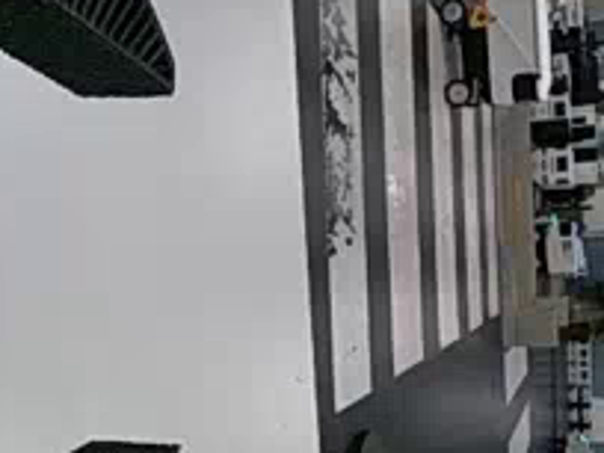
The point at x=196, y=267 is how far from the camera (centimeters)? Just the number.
47

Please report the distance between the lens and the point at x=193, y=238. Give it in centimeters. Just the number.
47

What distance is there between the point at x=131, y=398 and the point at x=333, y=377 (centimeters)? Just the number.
214

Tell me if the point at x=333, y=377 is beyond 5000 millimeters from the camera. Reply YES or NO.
NO

